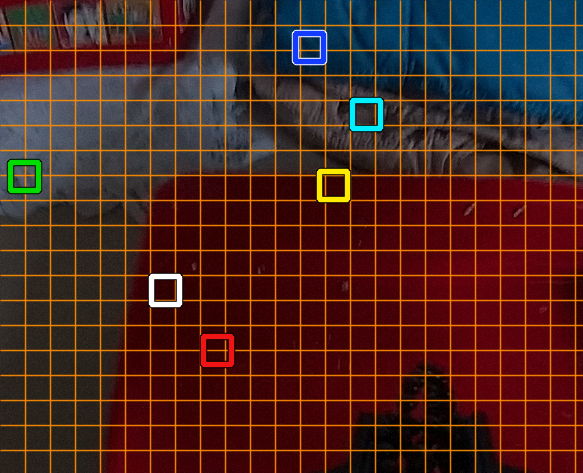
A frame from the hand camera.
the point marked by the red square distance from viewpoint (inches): 8.6
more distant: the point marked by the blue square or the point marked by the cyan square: point marked by the cyan square
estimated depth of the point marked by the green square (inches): 10.2
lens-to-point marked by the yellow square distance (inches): 7.4
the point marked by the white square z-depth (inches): 7.5
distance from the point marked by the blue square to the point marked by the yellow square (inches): 3.5
